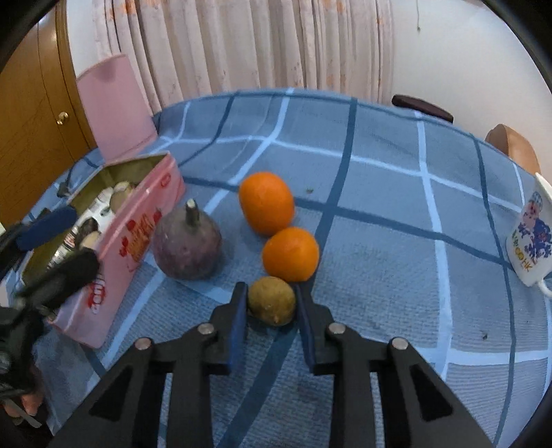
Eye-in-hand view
<question>Find the real distance, not the image one, between the surface at (425, 115) and the surface at (100, 326).
1. 12 inches
2. 18 inches</question>
<answer>2. 18 inches</answer>
<question>Does the surface at (350, 135) appear deeper in the image than the surface at (212, 395)?
1. Yes
2. No</question>
<answer>1. Yes</answer>
<question>Please tell me the depth of the surface at (425, 115) as seen from the camera.
1. 8 inches
2. 5 inches
3. 3 inches</question>
<answer>1. 8 inches</answer>
<question>Can you tell if the surface at (250, 119) is closer to the camera than the surface at (237, 74)?
1. Yes
2. No</question>
<answer>1. Yes</answer>
<question>Please give distance of the surface at (237, 74) from the surface at (350, 135).
1. 66 inches
2. 26 inches
3. 42 inches</question>
<answer>3. 42 inches</answer>
<question>Depth to the surface at (382, 162), please.
1. 4 inches
2. 9 inches</question>
<answer>2. 9 inches</answer>
<question>Give me the range from the camera to the surface at (100, 326).
1. 4 inches
2. 7 inches</question>
<answer>1. 4 inches</answer>
